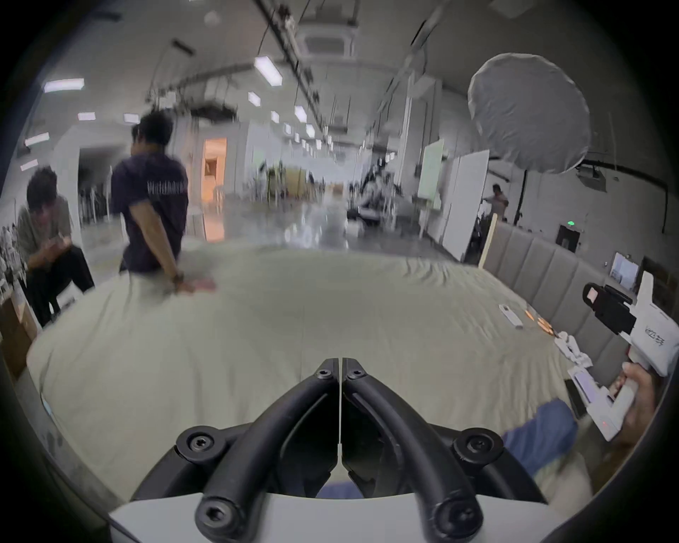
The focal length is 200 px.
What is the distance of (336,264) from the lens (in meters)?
0.884

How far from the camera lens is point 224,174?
5693 millimetres

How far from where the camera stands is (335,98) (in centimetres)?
537.0

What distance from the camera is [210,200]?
580.9 cm

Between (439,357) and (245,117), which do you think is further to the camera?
(245,117)

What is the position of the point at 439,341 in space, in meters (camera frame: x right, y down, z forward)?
(0.273, 0.191, 0.491)

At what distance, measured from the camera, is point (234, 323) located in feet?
1.505

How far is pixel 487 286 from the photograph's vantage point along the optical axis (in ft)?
2.892

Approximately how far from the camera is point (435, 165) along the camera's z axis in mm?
3472

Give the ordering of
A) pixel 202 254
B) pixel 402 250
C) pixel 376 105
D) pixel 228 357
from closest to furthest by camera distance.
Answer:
pixel 228 357 < pixel 202 254 < pixel 402 250 < pixel 376 105

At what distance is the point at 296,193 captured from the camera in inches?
255.27

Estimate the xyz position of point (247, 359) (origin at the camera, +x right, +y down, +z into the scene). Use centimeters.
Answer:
(-19.1, 18.1, 36.6)

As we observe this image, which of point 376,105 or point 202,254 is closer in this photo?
point 202,254

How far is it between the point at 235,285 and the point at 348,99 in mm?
7742

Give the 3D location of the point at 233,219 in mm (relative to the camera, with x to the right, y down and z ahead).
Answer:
(-2287, -1136, 3863)

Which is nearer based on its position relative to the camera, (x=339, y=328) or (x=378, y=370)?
(x=378, y=370)

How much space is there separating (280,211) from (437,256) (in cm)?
380.1

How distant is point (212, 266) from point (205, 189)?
7199 mm

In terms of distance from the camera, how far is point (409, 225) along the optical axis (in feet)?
16.277

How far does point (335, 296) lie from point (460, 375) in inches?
17.13

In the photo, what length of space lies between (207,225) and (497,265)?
434.7 cm

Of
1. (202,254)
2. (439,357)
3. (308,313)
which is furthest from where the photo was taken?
(202,254)

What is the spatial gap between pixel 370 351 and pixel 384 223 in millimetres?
4433
